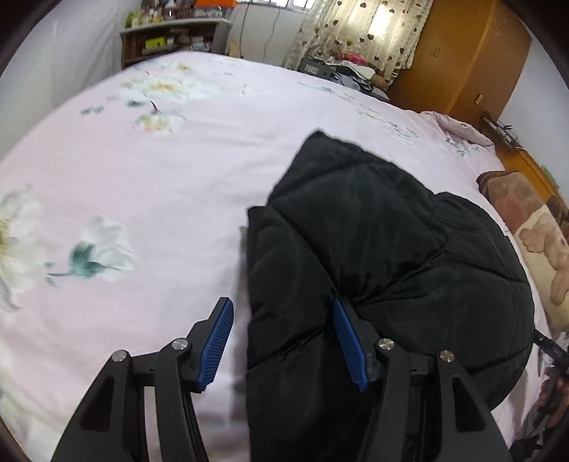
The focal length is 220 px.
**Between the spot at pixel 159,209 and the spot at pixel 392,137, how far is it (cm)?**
Looks like 59.2 cm.

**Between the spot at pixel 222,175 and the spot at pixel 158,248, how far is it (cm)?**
Looks like 10.5 cm.

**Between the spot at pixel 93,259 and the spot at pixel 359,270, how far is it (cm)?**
Looks like 18.6 cm.

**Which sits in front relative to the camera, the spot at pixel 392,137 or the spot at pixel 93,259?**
The spot at pixel 93,259 is closer to the camera.

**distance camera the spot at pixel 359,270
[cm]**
It's 10.8 cm away.

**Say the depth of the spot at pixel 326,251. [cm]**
Estimated at 11.3 cm.

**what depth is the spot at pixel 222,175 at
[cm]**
It's 21.7 cm away.

